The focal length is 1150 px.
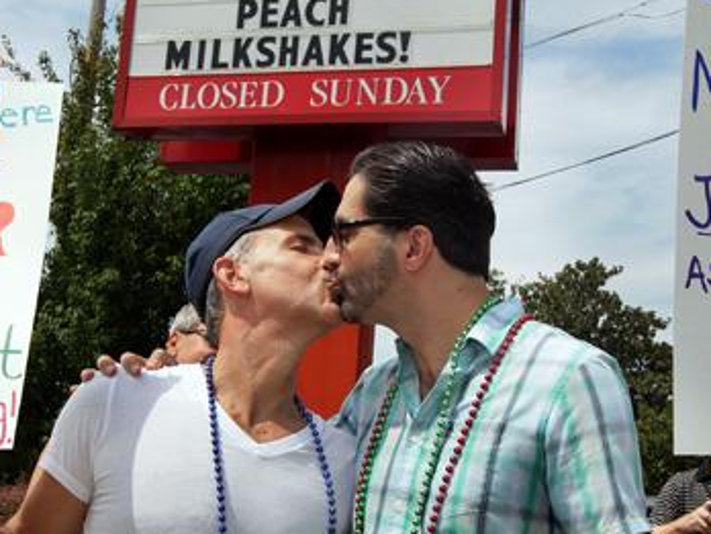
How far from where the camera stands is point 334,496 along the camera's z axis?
223 cm

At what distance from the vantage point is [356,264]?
7.37 ft

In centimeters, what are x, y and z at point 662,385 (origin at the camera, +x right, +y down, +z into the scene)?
(1439, 555, 5372)

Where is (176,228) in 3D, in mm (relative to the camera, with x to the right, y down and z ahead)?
(-1930, -418, 12485)

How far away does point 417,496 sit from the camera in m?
1.98

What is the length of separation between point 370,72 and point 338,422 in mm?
2945

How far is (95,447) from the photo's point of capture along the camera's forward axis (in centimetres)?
220

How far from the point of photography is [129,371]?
2.31m

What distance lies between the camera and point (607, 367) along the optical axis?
1.94m

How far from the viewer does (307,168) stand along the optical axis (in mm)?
5455

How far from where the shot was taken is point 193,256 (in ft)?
8.68

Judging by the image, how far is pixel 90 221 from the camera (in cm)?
1212

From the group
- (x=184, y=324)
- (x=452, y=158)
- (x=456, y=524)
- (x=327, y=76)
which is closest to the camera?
(x=456, y=524)

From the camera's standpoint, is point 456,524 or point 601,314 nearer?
point 456,524

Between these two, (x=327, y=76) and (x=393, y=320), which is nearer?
(x=393, y=320)

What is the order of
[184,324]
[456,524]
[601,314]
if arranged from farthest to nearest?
[601,314], [184,324], [456,524]

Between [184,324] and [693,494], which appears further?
[693,494]

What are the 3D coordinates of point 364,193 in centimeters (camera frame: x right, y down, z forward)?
(2, -14, 225)

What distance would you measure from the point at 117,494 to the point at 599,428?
2.96ft

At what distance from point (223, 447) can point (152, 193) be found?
10.4m

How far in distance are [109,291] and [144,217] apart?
1.02 m

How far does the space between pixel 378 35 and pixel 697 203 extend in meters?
2.79

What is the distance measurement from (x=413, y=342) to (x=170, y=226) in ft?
34.4
